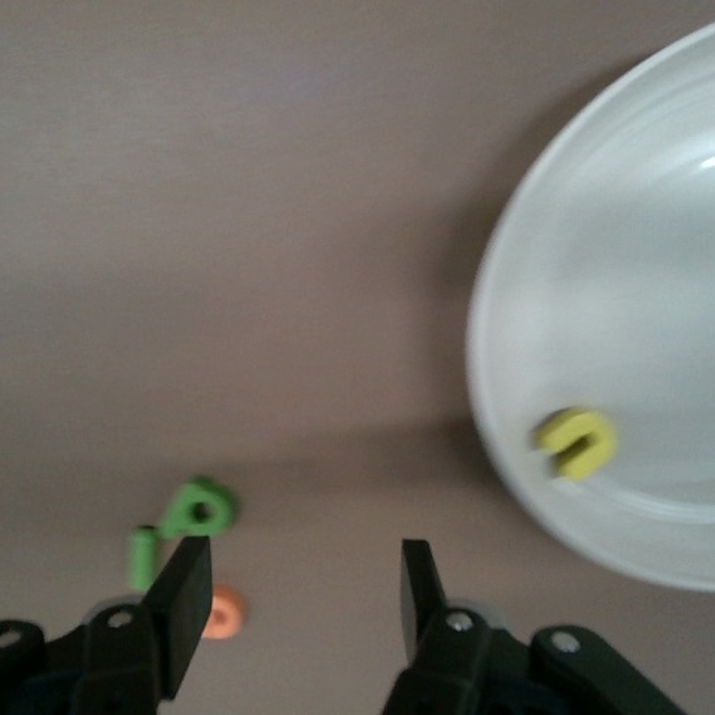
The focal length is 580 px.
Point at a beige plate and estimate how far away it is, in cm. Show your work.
Pixel: (700, 298)
Edges: (642, 63), (642, 578)
Apparent span = 578 - 63 = 515 px
Real span ≈ 17.8 cm
Depth = focal length × real span / apparent span = 580 × 17.8 / 515 = 20.0 cm
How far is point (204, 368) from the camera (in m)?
0.233
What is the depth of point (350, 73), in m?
0.194
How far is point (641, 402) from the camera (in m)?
0.218
